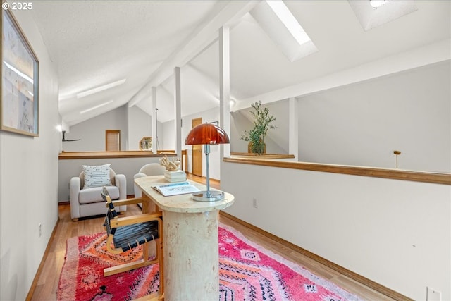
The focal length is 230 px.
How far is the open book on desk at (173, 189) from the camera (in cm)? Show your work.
Opposite edges: (152, 187), (199, 190)
Real size ≈ 34.8 cm
Size in the image = √((199 − 152)² + (190 − 187)²) = 47 px
Distance from the camera = focal length × real size ÷ size in the image = 230 × 34.8 ÷ 47 = 170.3 cm
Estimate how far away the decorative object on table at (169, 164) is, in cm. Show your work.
Opposite edges: (160, 163), (181, 163)
Real size ≈ 18.8 cm
Size in the image = 181 − 160 = 21 px
Distance from the camera = focal length × real size ÷ size in the image = 230 × 18.8 ÷ 21 = 205.9 cm
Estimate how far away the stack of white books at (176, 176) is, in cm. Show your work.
Opposite edges: (164, 176), (186, 176)
Real size ≈ 19.0 cm
Size in the image = 186 − 164 = 22 px
Distance from the camera = focal length × real size ÷ size in the image = 230 × 19.0 ÷ 22 = 198.6 cm
